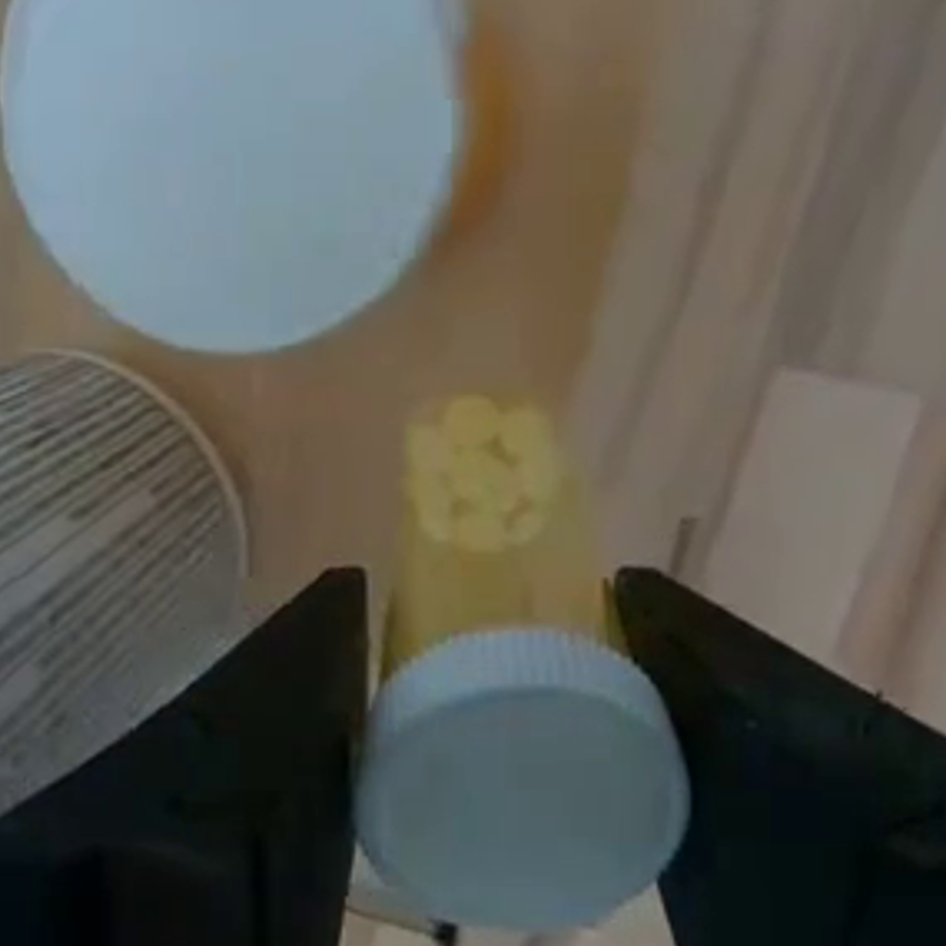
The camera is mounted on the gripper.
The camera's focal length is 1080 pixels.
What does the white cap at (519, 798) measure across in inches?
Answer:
1.0
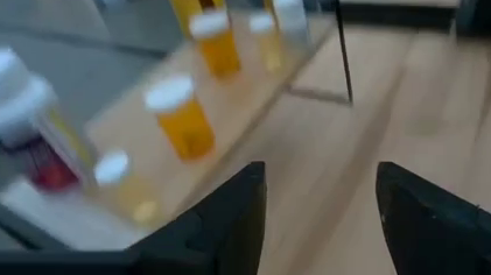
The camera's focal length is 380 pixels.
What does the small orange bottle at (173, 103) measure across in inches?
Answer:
1.6
